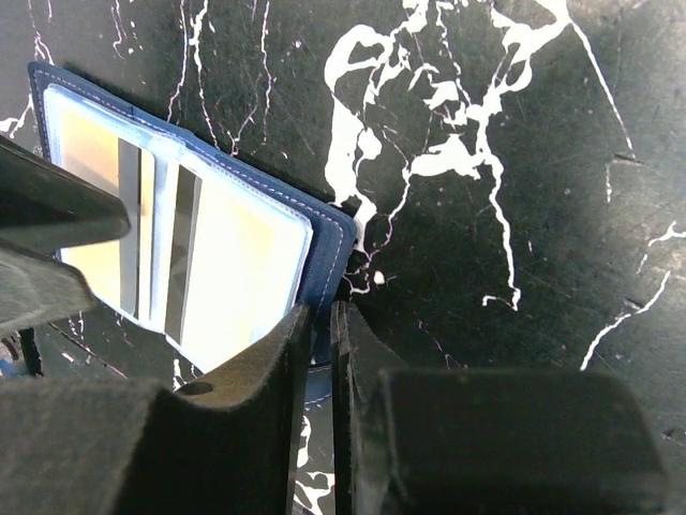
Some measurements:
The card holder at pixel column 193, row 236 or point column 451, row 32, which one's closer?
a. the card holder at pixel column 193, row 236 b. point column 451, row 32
b
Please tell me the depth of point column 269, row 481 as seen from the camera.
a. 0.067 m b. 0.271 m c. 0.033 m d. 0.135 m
a
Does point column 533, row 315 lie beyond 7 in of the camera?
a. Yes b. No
b
